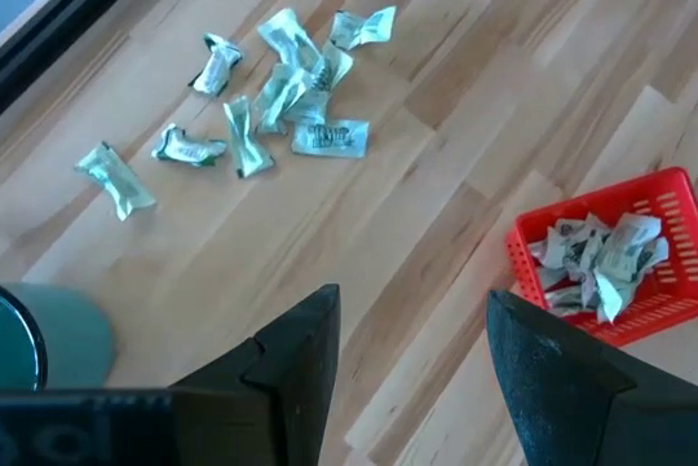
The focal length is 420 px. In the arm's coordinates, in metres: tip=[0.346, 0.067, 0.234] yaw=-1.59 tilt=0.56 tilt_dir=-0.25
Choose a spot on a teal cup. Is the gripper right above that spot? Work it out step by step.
Teal cup: pixel (38, 329)
Where the gripper would land: (354, 317)
Gap right in the image ≈ -0.177 m
Gap up in the image ≈ -0.007 m
Image right, in the arm's axes = (cos(yaw), sin(yaw)) = (cos(-1.59), sin(-1.59)) = (-0.019, -1.000)
Image up, in the arm's axes = (-sin(yaw), cos(yaw)) = (1.000, -0.019)
Move = gap right × image right + gap up × image up = -0.177 × (-0.019, -1.000) + (-0.007) × (1.000, -0.019) = (-0.004, 0.177) m
Target = tip + move = (0.346, 0.067) + (-0.004, 0.177) = (0.342, 0.244) m
Length of the move = √((-0.004)² + 0.177²) = 0.177 m
Lined up (within 0.02 m)? 0.177 ≥ 0.02, so no
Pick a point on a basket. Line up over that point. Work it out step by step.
Basket: pixel (681, 291)
Where the gripper would land: (354, 317)
Gap right in the image ≈ 0.277 m
Gap up in the image ≈ 0.019 m
Image right, in the arm's axes = (cos(yaw), sin(yaw)) = (cos(-1.59), sin(-1.59)) = (-0.019, -1.000)
Image up, in the arm's axes = (-sin(yaw), cos(yaw)) = (1.000, -0.019)
Move = gap right × image right + gap up × image up = 0.277 × (-0.019, -1.000) + 0.019 × (1.000, -0.019) = (0.014, -0.277) m
Target = tip + move = (0.346, 0.067) + (0.014, -0.277) = (0.360, -0.210) m
Length of the move = √(0.014² + (-0.277)²) = 0.277 m
Lined up before moving (within 0.02 m)? 0.277 ≥ 0.02, so no
